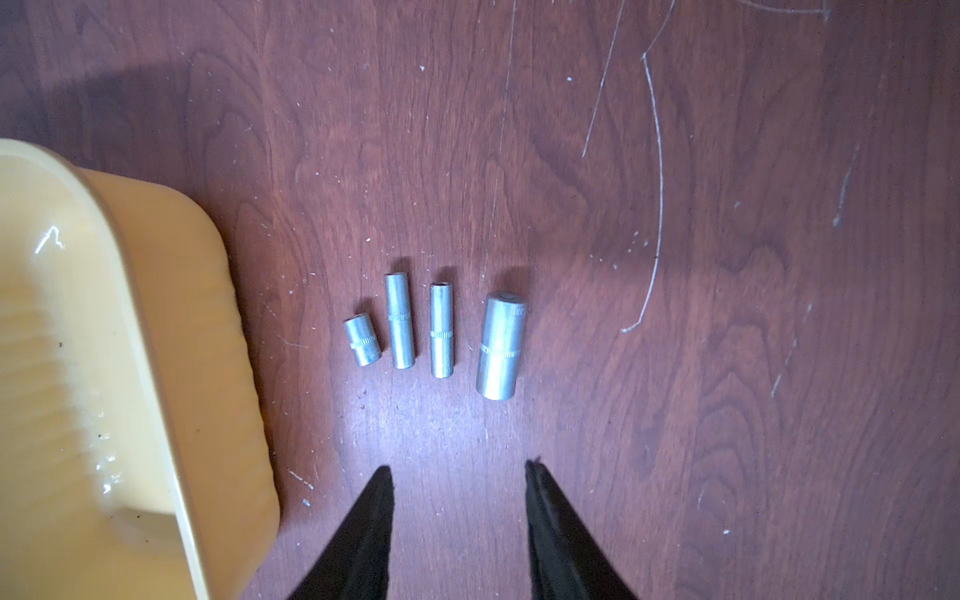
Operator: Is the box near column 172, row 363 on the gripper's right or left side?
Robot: Left, as far as I can tell.
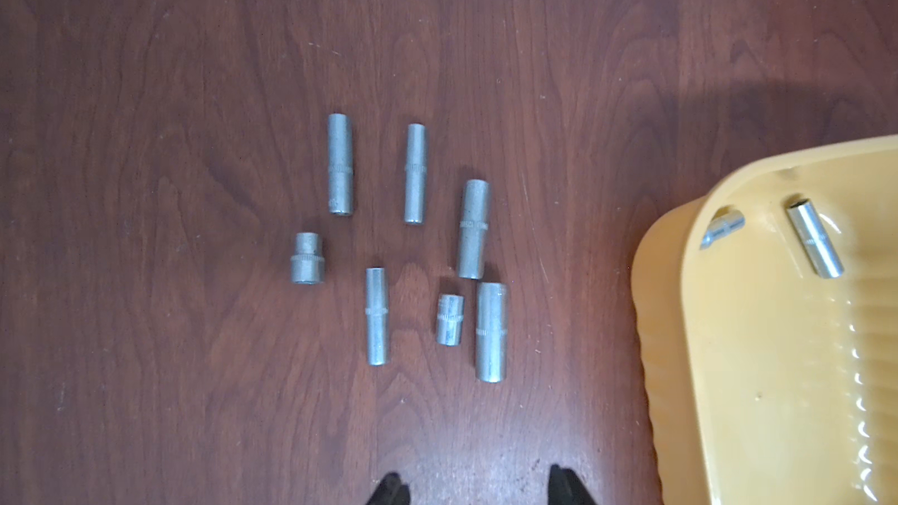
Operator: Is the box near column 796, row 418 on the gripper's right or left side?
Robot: Right, as far as I can tell.
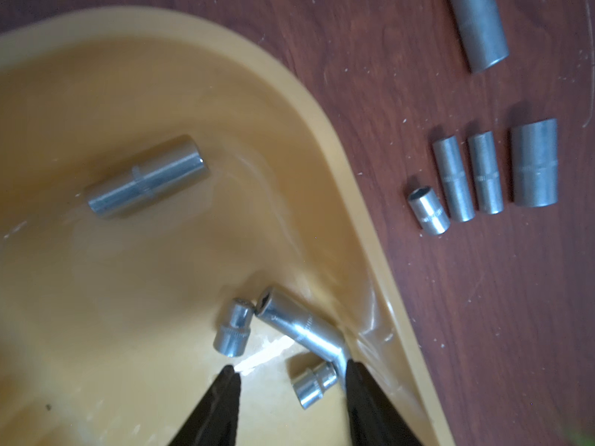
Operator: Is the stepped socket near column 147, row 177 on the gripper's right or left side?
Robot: Left, as far as I can tell.
